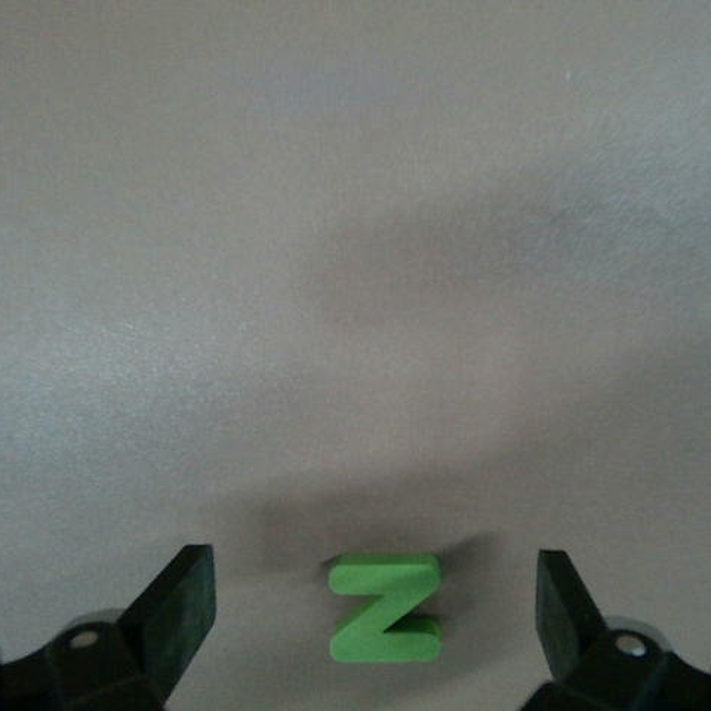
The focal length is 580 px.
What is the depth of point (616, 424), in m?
0.171
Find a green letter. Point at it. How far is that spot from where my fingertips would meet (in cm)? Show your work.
Where the fingertips would meet: at (376, 578), depth ≈ 16.4 cm
Green letter: at (379, 633), depth ≈ 16.7 cm
Ahead = object depth - fingertip depth = 16.7 - 16.4 = 0.3 cm
Right of the fingertips ≈ 0.1 cm
Down from the fingertips ≈ 1.7 cm
Total distance = √(ahead² + right² + down²) = √(0.3² + 0.1² + 1.7²) = 1.7 cm
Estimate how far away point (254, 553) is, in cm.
17.1
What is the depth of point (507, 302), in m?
0.167
